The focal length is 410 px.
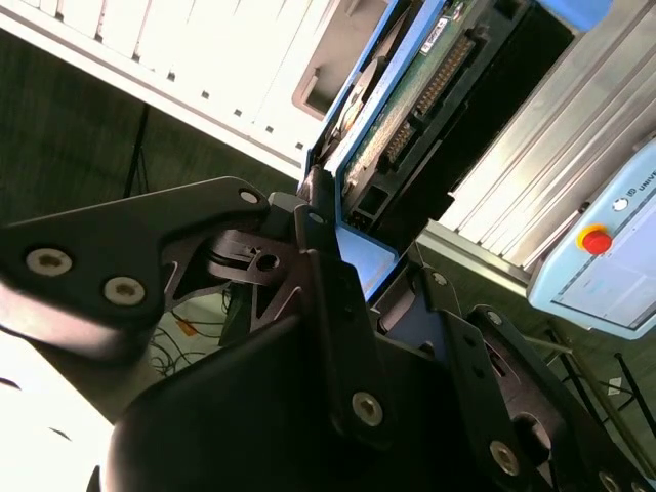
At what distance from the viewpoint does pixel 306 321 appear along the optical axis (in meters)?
0.086

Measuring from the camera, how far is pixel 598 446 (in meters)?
0.094

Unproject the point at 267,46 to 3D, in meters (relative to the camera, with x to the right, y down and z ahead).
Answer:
(-0.063, -0.207, 0.427)

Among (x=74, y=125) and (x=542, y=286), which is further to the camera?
(x=74, y=125)

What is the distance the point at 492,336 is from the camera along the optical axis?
118 millimetres

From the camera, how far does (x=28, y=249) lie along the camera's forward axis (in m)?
0.067

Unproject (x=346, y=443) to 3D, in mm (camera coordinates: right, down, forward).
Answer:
(3, 32, 64)

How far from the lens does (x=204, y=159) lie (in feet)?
4.420

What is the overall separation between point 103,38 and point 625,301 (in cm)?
73.7

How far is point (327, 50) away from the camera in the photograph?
1.381ft

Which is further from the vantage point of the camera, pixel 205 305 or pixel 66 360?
pixel 205 305

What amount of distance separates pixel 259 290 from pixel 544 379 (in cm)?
8.1

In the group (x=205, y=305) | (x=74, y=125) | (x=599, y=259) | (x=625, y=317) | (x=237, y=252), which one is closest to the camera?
(x=237, y=252)

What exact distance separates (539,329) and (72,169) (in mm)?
1898

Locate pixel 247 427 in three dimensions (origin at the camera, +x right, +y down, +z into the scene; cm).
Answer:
(-1.2, 2.9, 6.2)

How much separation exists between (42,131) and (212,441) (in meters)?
1.606

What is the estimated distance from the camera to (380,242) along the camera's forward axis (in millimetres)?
139

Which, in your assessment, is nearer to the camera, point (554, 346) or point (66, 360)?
point (66, 360)

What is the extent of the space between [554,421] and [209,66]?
0.452 meters

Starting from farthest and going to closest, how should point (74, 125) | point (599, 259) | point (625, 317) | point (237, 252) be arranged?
1. point (74, 125)
2. point (625, 317)
3. point (599, 259)
4. point (237, 252)

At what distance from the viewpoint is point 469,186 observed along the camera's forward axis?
50.9cm

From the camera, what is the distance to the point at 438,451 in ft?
0.250

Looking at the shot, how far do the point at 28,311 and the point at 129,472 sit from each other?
3.0 cm
